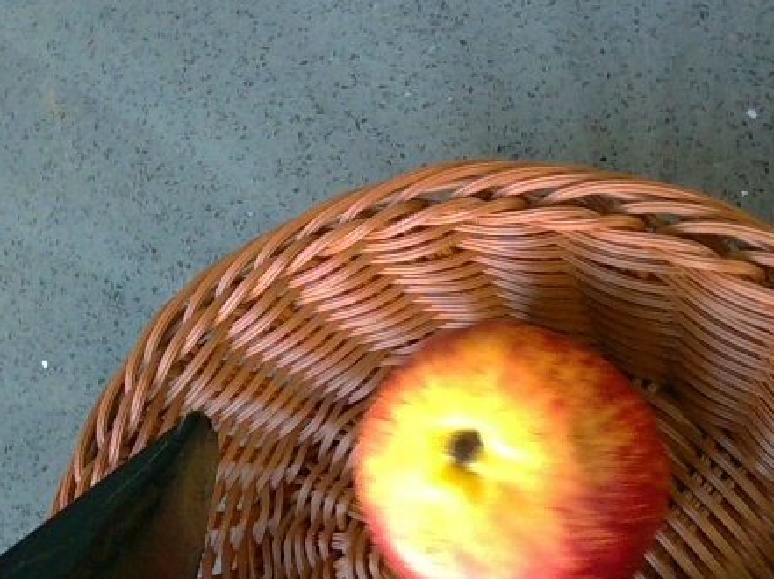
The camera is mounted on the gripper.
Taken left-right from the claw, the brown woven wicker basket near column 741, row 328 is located 6 centimeters to the right.
